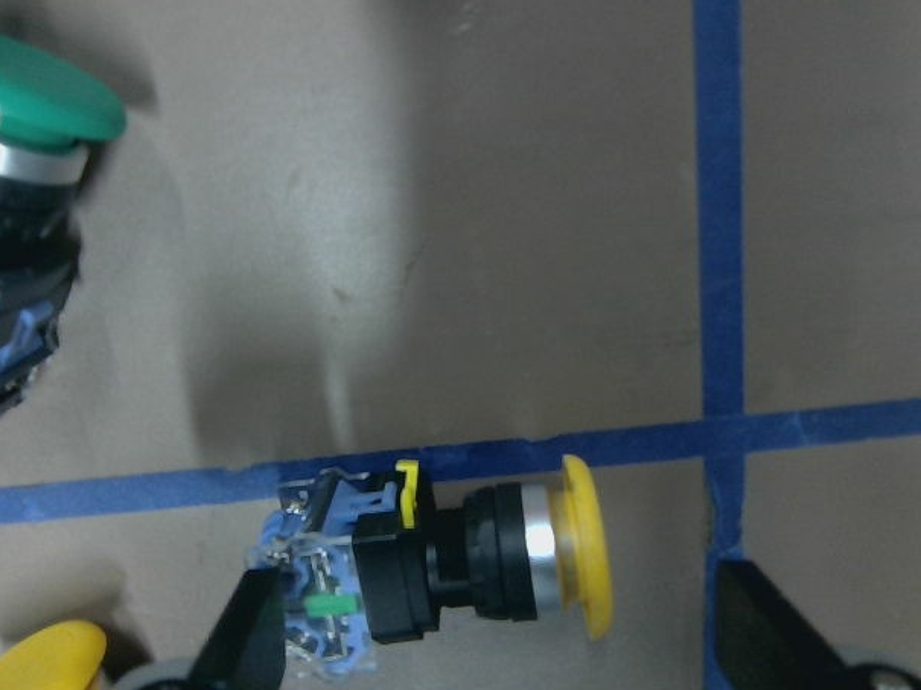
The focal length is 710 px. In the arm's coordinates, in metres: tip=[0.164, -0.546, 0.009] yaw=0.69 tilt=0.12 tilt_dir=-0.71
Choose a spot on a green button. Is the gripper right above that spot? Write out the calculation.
Green button: at (12, 92)
Spot straight below the gripper: (492, 580)
Offset right in the picture ≈ -0.082 m
Offset up in the picture ≈ 0.107 m
Picture right, in the arm's axes = (cos(yaw), sin(yaw)) = (cos(0.69), sin(0.69)) = (0.771, 0.637)
Picture up, in the arm's axes = (-sin(yaw), cos(yaw)) = (-0.637, 0.771)
Move = offset right × picture right + offset up × picture up = -0.082 × (0.771, 0.637) + 0.107 × (-0.637, 0.771) = (-0.131, 0.030) m
New position = tip + move = (0.164, -0.546) + (-0.131, 0.030) = (0.033, -0.516) m
Length of the move = √((-0.131)² + 0.030²) = 0.134 m
Lined up (within 0.02 m)? 0.134 ≥ 0.02, so no
